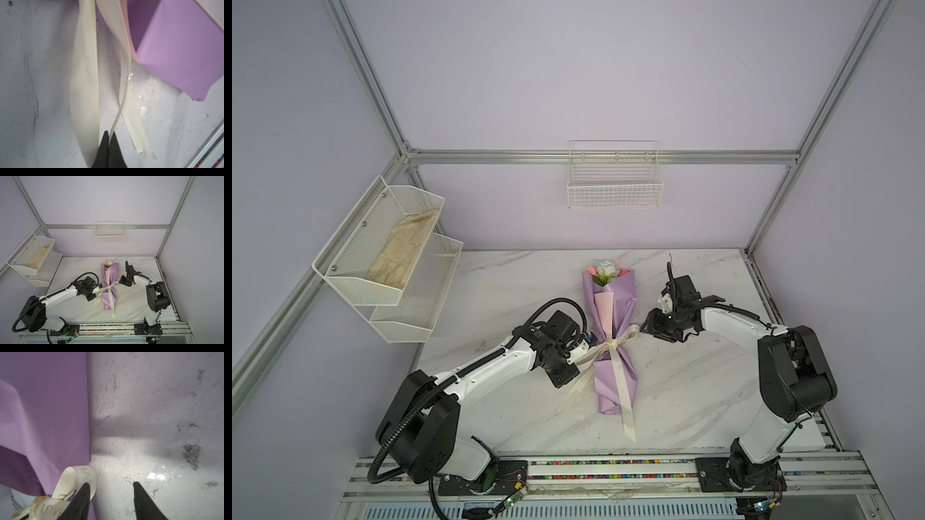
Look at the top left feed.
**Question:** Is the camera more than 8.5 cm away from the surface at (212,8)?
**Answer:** yep

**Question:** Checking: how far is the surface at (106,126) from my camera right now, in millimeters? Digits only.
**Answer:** 159

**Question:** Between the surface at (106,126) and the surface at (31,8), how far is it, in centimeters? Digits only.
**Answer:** 19.3

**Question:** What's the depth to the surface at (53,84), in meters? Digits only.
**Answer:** 0.144

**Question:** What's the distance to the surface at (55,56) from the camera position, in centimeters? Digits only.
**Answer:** 13.7

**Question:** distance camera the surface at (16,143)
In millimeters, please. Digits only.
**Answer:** 158

